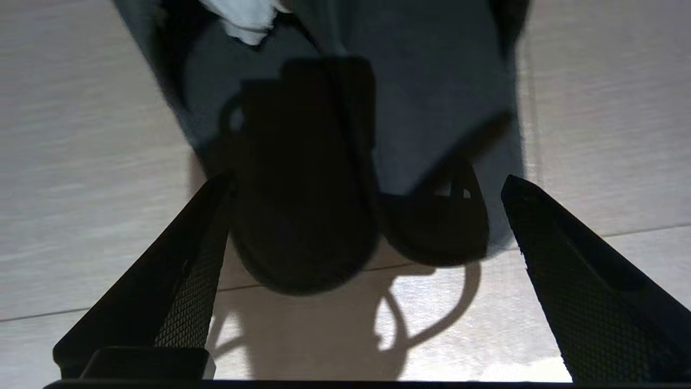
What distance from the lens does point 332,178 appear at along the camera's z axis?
18.2 centimetres

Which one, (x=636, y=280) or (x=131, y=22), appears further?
(x=131, y=22)

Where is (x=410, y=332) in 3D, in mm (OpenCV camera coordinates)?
(38, 80, 201)

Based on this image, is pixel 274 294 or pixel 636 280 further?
pixel 274 294

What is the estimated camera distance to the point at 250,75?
7.10 inches

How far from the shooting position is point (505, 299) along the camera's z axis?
202 mm

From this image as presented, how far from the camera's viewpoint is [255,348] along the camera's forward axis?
7.79 inches

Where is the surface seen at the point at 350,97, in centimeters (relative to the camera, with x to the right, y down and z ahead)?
(0.2, -4.9, 17.3)

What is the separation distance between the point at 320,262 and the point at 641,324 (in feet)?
0.454

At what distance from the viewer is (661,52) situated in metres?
0.195

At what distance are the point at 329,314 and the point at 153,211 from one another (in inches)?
4.46

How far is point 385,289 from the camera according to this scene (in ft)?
0.653

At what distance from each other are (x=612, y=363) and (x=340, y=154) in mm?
135

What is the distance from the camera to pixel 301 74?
0.180 m

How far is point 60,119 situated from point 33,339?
0.404 feet

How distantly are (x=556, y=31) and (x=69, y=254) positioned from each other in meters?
0.296

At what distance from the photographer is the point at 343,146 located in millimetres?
181

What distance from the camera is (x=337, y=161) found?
181mm

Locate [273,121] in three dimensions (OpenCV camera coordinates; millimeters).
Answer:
(-37, -38, 181)

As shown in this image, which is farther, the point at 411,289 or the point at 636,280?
the point at 411,289

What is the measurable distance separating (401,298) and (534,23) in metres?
0.171
